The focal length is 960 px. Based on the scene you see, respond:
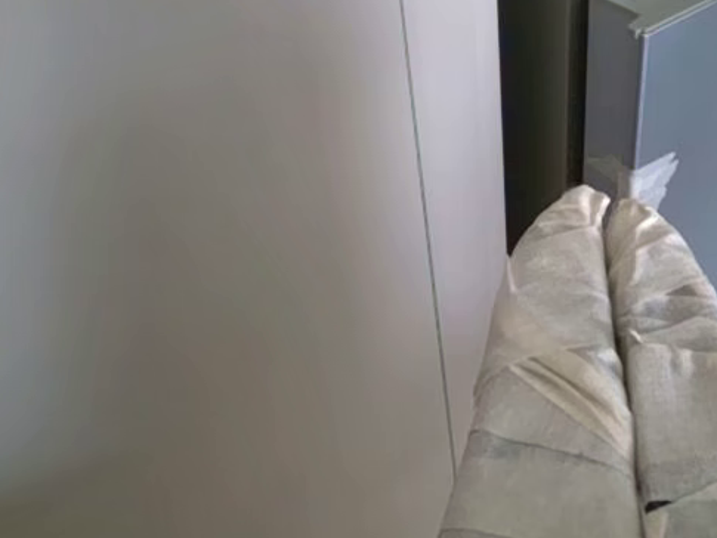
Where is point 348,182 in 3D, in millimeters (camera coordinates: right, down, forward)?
(-5, -51, 575)

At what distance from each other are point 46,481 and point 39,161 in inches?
7.90

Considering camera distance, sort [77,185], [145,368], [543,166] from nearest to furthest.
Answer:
[77,185], [145,368], [543,166]

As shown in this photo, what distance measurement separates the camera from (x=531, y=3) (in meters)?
0.588

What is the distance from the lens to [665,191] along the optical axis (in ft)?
2.042

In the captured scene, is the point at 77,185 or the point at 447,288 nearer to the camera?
the point at 77,185

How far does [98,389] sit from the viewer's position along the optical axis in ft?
1.819

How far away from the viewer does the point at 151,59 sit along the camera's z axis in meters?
0.462

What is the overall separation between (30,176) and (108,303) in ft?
0.292

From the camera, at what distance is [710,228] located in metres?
0.687

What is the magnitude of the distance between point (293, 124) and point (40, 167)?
12.9 centimetres

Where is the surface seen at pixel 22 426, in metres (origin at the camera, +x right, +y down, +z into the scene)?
(-0.172, 0.081, 0.538)

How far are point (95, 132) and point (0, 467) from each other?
0.197 meters

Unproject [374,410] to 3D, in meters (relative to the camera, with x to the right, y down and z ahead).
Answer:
(0.012, 0.102, 0.718)

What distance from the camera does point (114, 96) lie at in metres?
0.461

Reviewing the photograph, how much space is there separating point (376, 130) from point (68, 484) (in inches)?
10.44

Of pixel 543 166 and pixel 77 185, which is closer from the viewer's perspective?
pixel 77 185

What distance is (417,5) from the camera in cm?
53.1

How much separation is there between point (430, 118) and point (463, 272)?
5.62 inches

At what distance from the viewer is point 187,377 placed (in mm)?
588

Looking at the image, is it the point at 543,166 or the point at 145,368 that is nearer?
the point at 145,368

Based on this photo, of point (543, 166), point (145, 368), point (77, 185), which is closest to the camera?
point (77, 185)

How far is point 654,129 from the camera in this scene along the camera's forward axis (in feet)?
1.887
